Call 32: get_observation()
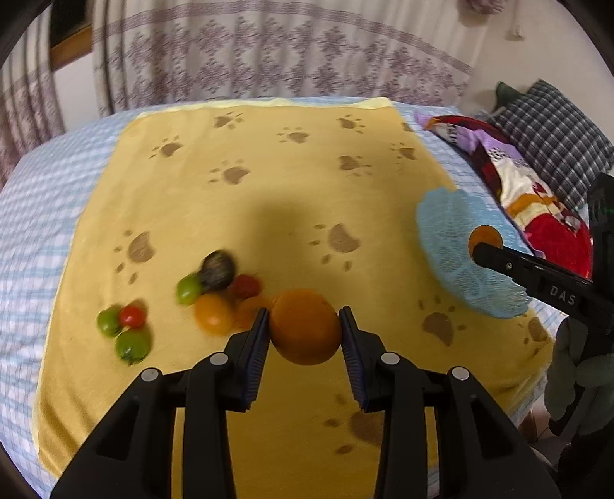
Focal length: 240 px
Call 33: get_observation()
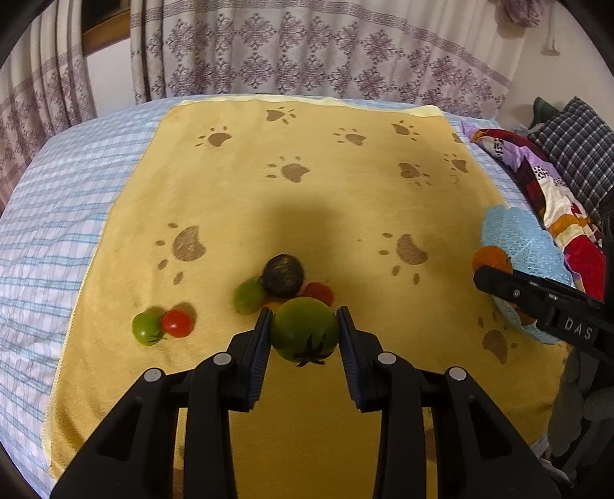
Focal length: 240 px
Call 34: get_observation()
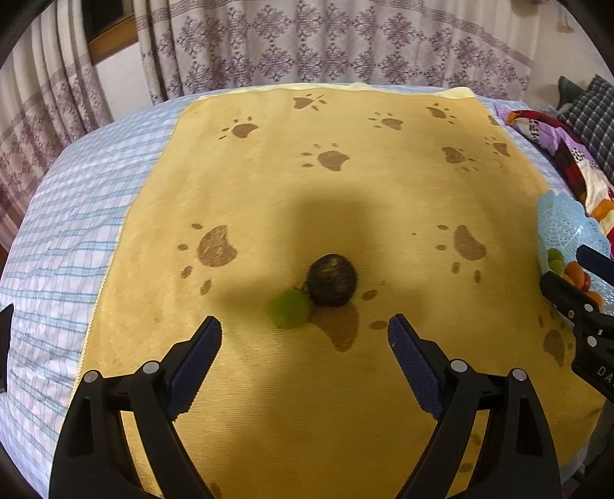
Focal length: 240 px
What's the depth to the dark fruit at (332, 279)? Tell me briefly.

Somewhere near 17.4 cm.

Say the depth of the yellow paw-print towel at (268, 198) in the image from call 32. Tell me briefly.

Somewhere near 31.9 cm.

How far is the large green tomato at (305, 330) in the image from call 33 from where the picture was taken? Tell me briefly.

Maybe 10.2 cm.

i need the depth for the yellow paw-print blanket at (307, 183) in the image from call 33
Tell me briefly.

I'd say 31.1 cm.

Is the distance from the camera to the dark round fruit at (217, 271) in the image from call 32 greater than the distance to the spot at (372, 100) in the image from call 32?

No.

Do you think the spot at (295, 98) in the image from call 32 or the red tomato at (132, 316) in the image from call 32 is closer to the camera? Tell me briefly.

That would be the red tomato at (132, 316) in the image from call 32.

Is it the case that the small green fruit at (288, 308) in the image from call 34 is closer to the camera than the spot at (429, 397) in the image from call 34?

No.

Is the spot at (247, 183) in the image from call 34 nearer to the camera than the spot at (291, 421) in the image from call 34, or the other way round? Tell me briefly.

The spot at (291, 421) in the image from call 34, by the look of it.

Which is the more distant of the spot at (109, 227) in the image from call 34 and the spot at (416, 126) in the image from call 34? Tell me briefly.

The spot at (416, 126) in the image from call 34 sits farther back.

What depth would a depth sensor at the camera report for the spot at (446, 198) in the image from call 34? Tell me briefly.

That's 24.4 cm.

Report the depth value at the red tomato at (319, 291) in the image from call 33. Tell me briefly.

20.8 cm.

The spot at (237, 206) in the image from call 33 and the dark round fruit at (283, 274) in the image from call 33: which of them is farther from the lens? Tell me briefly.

The spot at (237, 206) in the image from call 33 is further away.

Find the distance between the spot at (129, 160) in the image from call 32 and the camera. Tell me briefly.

Maybe 32.3 cm.

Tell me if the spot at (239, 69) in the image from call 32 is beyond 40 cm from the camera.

Yes.

